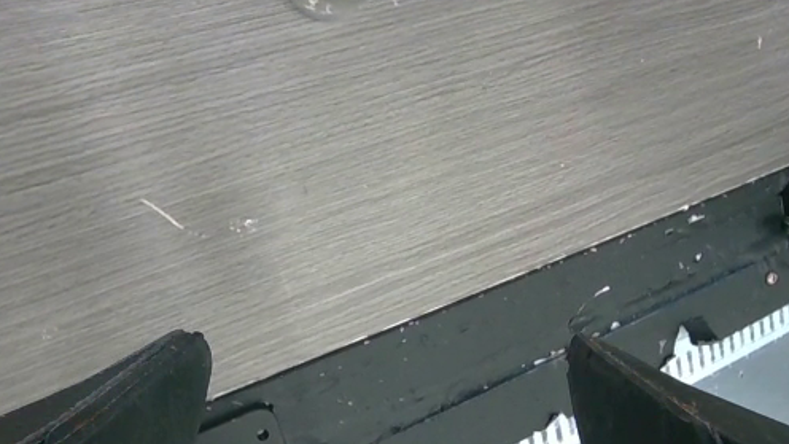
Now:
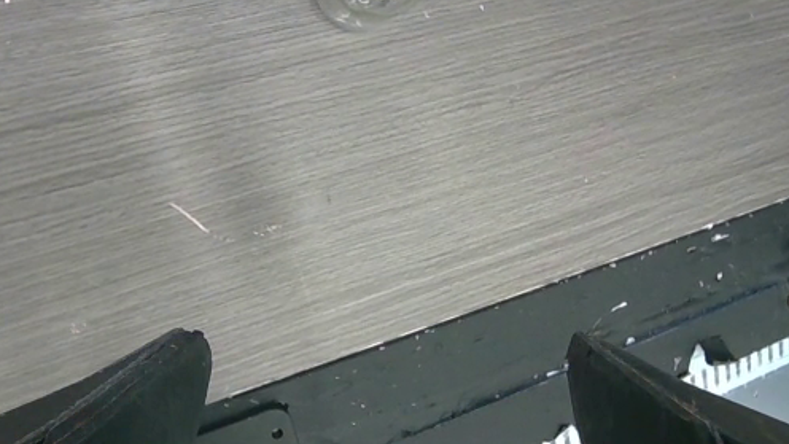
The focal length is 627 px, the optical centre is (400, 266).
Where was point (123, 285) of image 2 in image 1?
[95, 286]
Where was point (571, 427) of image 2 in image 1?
[564, 418]
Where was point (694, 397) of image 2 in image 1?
on the gripper
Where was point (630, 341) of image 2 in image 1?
[615, 325]
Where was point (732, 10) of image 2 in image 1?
out of view
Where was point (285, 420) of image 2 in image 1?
[271, 421]
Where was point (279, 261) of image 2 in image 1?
[257, 256]
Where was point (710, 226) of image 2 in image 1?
[686, 208]
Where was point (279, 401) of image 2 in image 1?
[263, 402]
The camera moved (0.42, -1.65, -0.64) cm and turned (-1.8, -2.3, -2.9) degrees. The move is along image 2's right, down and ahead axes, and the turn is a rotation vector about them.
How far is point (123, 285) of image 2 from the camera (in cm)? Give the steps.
Same point in image 1: (95, 286)
Lens distortion: small
Without the rotation = (95, 286) rotated by (1.8, 2.3, 2.9) degrees = (125, 252)
Disparity in y = 252 - 285 = -33 px
Pixels from centre = 252 - 266 = -14 px
Depth = (focal length * move down - pixels from centre * move ahead) / disparity = (627 * (-1.65) - (-14) * (-0.64)) / (-33) = (-1034.55 - 8.96) / (-33) = -1043.51 / (-33) = 31.6 cm
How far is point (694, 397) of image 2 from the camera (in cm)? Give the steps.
Same point in image 1: it moves with the camera, so can't triangulate
Estimated depth ≈ 10.0 cm
